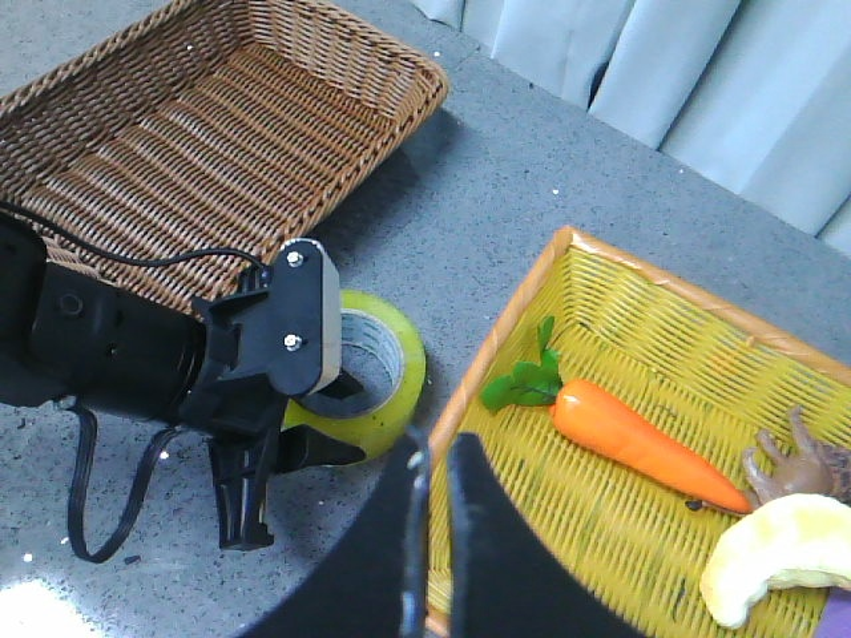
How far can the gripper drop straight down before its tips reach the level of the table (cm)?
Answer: About 31.2 centimetres.
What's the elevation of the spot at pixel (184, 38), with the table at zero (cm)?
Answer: About 4.7 centimetres.
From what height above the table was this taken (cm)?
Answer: About 42.8 centimetres.
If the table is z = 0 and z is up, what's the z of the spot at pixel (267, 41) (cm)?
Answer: About 1.8 centimetres.
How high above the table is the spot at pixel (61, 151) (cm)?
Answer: About 2.5 centimetres.
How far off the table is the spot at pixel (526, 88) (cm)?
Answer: About 0.0 centimetres.
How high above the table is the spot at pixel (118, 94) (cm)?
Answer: About 3.7 centimetres.
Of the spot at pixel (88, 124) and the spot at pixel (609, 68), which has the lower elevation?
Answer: The spot at pixel (88, 124).
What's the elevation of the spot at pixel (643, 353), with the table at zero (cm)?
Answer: About 1.6 centimetres.
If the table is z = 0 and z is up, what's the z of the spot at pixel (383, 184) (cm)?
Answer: About 0.0 centimetres.
